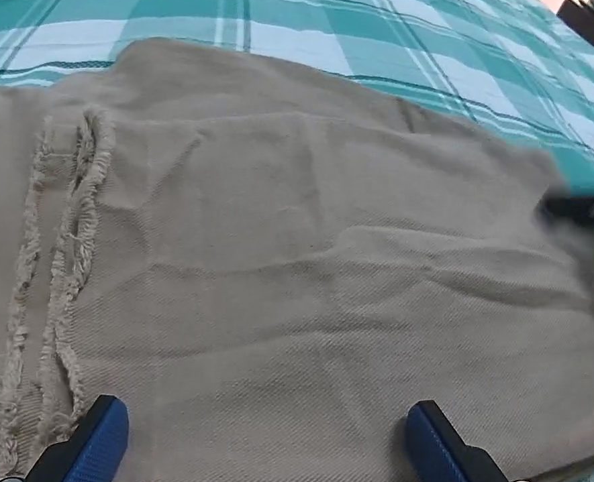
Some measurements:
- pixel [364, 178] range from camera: 18 cm
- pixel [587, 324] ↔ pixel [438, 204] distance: 10 cm
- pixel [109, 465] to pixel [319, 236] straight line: 10 cm
